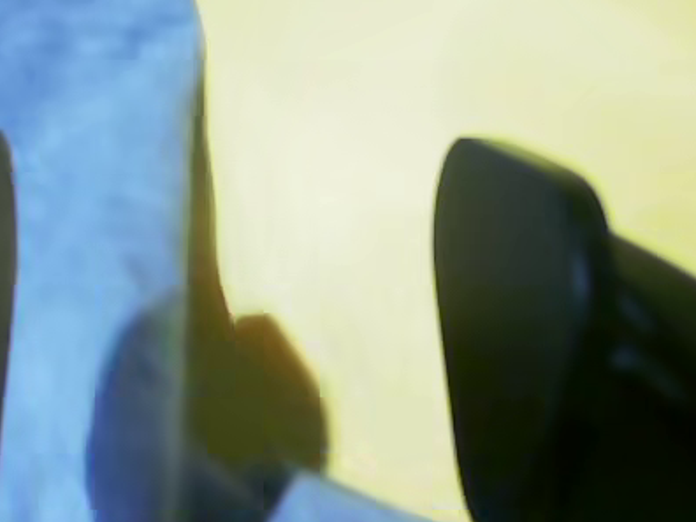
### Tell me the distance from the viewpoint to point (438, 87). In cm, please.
Approx. 22 cm.

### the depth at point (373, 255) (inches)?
Approx. 8 in.

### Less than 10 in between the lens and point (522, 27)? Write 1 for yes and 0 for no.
1

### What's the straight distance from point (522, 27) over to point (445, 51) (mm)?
Approx. 18 mm.

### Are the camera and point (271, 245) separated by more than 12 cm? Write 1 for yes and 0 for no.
1

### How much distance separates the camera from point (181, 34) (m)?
Approx. 0.22 m.

